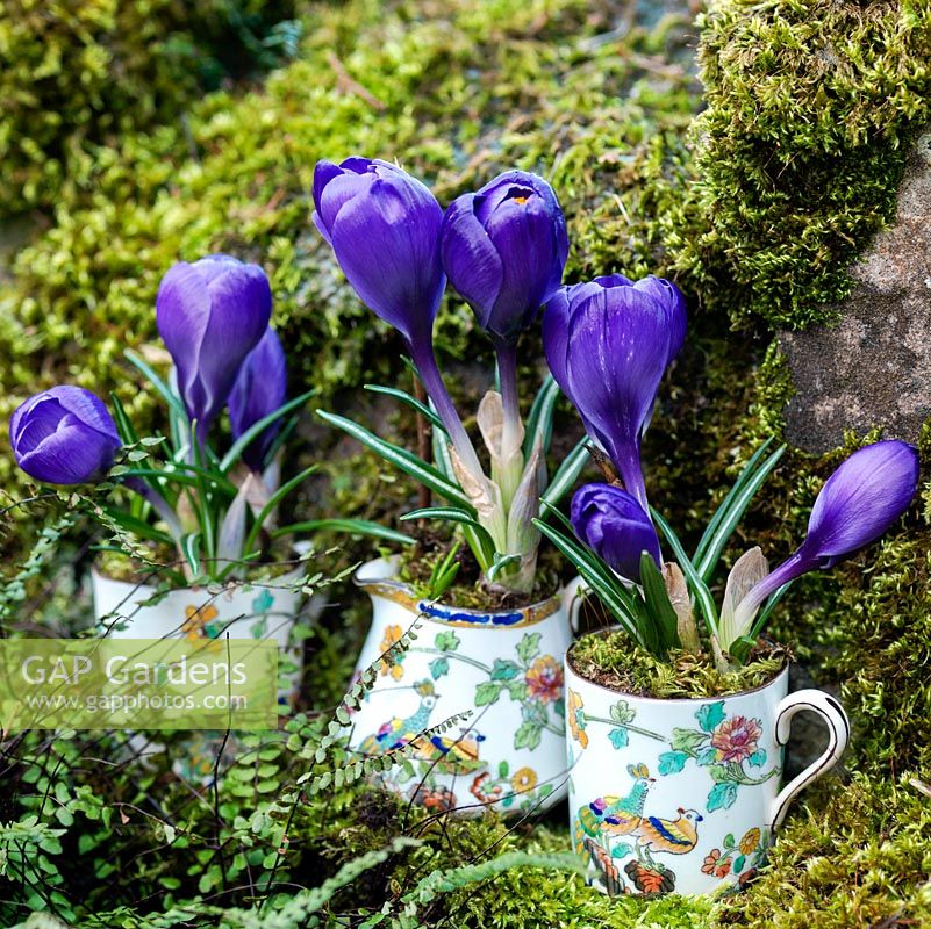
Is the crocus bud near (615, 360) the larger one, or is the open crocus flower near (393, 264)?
Looking at the crocus bud near (615, 360) and the open crocus flower near (393, 264), the one that is larger in reality is the open crocus flower.

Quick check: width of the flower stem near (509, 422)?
Measured across, the flower stem near (509, 422) comes to 5 mm.

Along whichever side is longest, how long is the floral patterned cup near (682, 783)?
Judging from the image, the floral patterned cup near (682, 783) is about 77 mm long.

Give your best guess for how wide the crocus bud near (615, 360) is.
The crocus bud near (615, 360) has a width of 35 mm.

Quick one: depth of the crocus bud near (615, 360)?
Judging by eye, the crocus bud near (615, 360) is 403 mm from the camera.

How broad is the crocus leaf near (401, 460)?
The crocus leaf near (401, 460) is approximately 5 mm in width.

